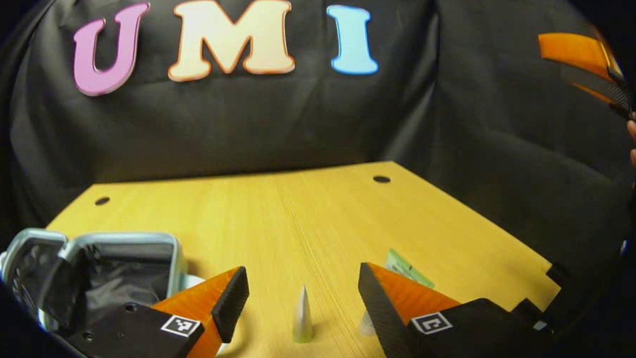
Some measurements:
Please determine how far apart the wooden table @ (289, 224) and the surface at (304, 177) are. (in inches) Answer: About 9.9 inches.
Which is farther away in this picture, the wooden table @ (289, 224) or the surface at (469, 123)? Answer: The surface at (469, 123).
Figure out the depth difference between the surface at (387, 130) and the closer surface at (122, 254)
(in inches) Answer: About 21.1 inches.
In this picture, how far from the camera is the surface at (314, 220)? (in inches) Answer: About 18.1 inches.
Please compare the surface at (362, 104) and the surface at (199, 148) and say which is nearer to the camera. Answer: The surface at (199, 148).
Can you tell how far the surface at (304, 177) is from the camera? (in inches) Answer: About 26.3 inches.
